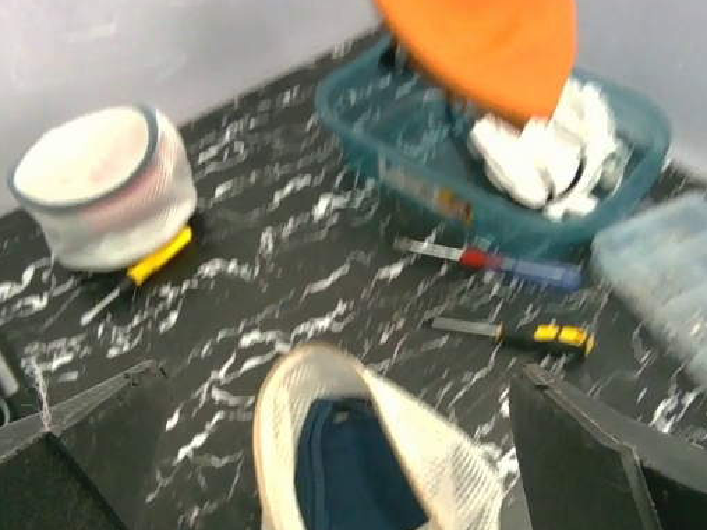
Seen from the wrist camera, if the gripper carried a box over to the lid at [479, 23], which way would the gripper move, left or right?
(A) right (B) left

(A)

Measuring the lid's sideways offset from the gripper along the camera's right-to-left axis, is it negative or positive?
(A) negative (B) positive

(A)

